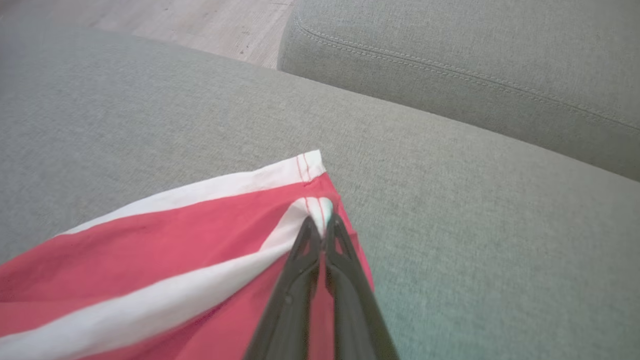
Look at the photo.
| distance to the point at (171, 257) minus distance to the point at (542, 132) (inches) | -6 |
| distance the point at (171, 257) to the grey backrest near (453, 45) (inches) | 14 |
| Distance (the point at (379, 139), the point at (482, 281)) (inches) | 5 |
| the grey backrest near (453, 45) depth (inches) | 12 |
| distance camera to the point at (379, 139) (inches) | 8 |
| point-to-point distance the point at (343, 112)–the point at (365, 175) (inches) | 3 |
